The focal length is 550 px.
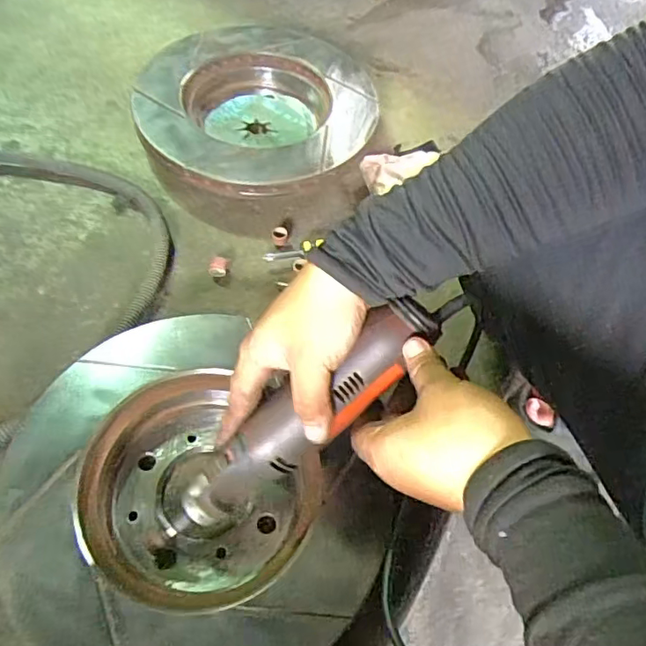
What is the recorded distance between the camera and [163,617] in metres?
0.32

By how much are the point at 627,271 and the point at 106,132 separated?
537 millimetres

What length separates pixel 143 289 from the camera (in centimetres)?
49.4

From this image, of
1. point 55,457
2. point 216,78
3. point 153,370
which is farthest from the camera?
point 216,78

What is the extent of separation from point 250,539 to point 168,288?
23.5 centimetres

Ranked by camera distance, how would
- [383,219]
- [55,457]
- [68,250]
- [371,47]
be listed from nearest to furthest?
1. [383,219]
2. [55,457]
3. [68,250]
4. [371,47]

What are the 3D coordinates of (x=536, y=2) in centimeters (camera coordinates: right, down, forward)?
(32.3, -48.5, 82.6)

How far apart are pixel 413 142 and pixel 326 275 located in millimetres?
370

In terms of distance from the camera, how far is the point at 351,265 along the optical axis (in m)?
0.32

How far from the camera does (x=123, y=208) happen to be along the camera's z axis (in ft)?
1.78

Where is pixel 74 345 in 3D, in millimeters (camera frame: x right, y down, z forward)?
(-209, 19, 460)

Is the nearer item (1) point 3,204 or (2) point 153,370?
(2) point 153,370

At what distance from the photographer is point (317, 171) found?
53.2cm

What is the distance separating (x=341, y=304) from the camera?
31.8cm

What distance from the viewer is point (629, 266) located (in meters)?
0.33

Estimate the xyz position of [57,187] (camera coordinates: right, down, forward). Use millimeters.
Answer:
(-267, -136, 549)

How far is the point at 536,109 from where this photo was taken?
292mm

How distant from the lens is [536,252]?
32.7 centimetres

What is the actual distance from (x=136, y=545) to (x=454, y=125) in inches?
21.76

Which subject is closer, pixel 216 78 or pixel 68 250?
pixel 68 250

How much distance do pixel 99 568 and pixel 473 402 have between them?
0.25 meters

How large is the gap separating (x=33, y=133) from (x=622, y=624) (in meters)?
0.66

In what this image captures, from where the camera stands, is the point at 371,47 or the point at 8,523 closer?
the point at 8,523
